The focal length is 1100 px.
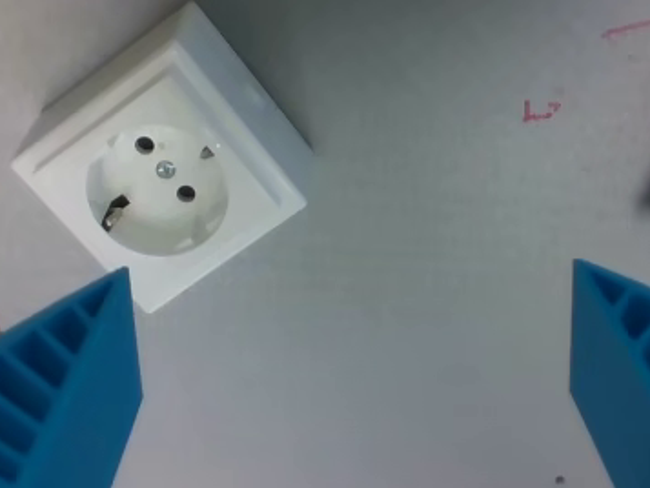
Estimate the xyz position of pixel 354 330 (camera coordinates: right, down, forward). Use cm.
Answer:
(1.0, 3.1, 39.3)

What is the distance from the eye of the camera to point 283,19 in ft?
1.126

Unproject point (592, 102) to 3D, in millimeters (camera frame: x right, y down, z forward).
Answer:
(87, -46, 357)

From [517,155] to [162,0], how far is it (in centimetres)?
12.5

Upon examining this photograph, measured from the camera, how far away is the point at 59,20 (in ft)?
1.123

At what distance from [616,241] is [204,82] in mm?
160

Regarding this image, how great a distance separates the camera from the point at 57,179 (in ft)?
1.024

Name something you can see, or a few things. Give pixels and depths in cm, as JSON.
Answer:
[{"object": "white wall socket", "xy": [162, 159], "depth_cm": 32.6}, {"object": "grey tabletop", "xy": [445, 365], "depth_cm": 40.0}]

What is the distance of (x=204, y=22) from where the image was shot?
333 mm

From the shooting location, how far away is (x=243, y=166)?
30.9cm

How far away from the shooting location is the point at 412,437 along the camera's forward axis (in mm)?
413

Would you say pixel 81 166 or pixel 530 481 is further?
pixel 530 481

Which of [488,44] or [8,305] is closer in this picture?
[488,44]

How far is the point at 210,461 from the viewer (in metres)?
0.416

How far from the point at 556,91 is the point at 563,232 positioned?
1.99 inches

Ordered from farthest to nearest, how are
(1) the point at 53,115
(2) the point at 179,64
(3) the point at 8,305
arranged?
1. (3) the point at 8,305
2. (1) the point at 53,115
3. (2) the point at 179,64

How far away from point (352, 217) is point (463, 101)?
5.4 centimetres

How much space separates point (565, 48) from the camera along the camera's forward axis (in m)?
0.349
